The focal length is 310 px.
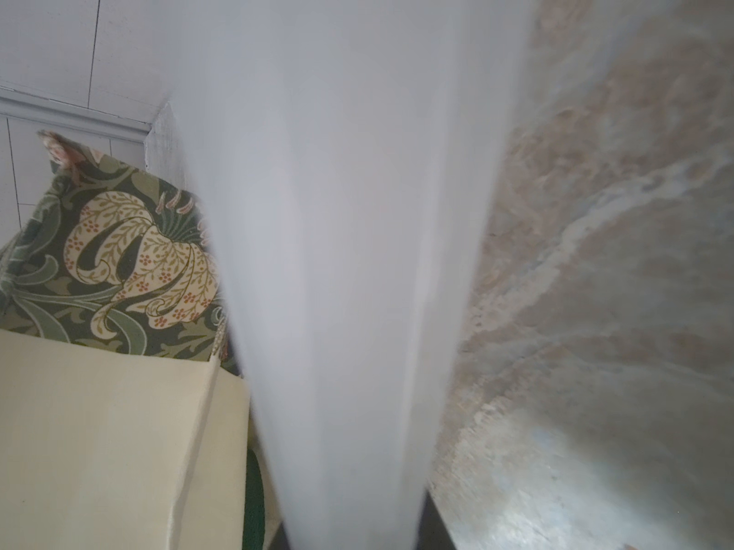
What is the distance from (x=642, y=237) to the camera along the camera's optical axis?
0.265 ft

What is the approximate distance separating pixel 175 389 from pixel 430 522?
148mm

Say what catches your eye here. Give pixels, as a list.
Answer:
- frosted pencil case (361, 239)
- floral band (123, 257)

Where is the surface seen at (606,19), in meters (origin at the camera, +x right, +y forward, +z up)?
(0.063, 0.085, 0.063)

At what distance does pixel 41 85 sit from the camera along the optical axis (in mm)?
421

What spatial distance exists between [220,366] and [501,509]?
15.1 centimetres

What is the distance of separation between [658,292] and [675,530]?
0.06 m

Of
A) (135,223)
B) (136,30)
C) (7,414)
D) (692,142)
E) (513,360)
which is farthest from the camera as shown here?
(136,30)

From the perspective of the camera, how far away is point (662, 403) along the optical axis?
78 millimetres

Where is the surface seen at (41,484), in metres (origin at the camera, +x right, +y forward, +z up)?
(-0.143, 0.128, -0.086)

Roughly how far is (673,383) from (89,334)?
232mm

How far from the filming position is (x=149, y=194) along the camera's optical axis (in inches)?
7.24

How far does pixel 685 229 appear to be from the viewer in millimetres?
75

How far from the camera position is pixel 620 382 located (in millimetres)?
84

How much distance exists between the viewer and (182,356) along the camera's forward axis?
169mm

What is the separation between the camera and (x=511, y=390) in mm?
105

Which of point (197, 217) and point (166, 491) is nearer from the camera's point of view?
point (166, 491)

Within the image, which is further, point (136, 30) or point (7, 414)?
point (136, 30)
